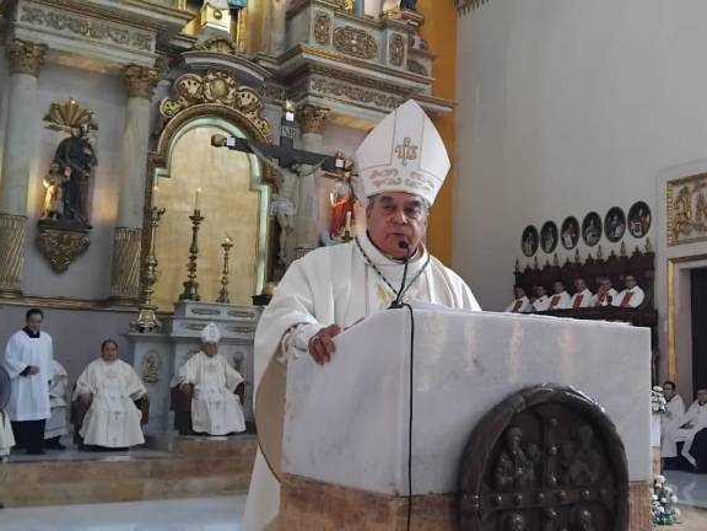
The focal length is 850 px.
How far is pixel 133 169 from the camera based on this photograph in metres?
12.5

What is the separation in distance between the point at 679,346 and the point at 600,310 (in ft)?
3.89

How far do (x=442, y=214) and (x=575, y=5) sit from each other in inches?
176

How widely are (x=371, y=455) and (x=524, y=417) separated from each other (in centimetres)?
30

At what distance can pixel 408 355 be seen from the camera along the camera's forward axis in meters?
1.52

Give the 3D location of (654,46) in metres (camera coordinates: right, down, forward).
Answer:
(4.53, -3.30, 12.88)

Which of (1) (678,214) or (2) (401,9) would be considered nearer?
(1) (678,214)

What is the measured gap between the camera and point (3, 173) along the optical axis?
37.8 ft

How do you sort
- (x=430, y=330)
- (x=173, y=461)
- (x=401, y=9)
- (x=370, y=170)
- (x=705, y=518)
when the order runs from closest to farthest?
(x=430, y=330) → (x=370, y=170) → (x=705, y=518) → (x=173, y=461) → (x=401, y=9)

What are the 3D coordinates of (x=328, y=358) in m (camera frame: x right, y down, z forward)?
(-0.05, 0.20, 1.86)

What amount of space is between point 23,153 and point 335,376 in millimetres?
10885

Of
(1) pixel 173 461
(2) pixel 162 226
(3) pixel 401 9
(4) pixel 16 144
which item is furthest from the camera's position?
(3) pixel 401 9

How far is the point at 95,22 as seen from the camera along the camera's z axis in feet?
39.6

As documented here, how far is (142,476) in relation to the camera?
844 centimetres

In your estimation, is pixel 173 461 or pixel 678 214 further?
pixel 678 214

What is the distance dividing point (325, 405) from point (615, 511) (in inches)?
24.5

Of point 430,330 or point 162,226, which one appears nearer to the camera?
point 430,330

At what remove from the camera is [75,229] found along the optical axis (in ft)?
39.3

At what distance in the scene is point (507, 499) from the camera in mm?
1548

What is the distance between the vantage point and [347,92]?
14.8 metres

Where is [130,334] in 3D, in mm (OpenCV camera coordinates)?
(-2932, 913, 11198)

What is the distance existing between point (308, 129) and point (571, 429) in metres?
13.1

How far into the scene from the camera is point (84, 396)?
9.25 m
